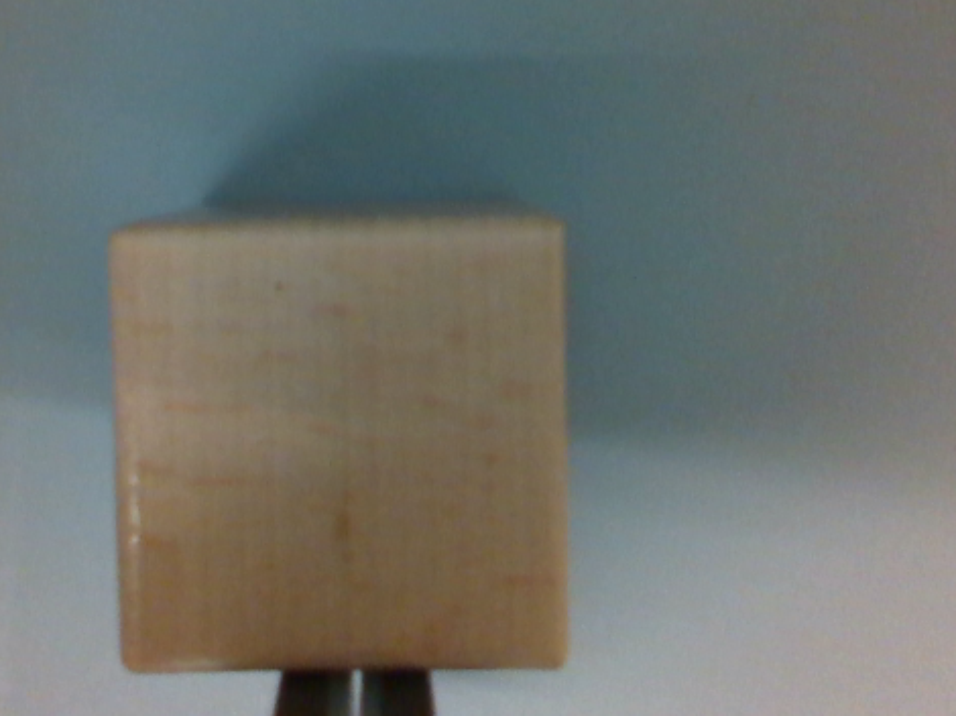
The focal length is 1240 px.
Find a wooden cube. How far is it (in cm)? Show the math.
Position in the image: (344, 430)
Opposite edges: (336, 215), (343, 667)
Size in pixels = sqrt((343 - 336)^2 + (667 - 215)^2) = 452 px
Physical size ≈ 4.2 cm
Distance from the camera = focal length * physical size / size in pixels = 1240 * 4.2 / 452 = 11.5 cm
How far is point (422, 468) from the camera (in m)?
0.113
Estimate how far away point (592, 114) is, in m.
0.157
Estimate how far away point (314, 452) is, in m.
0.114
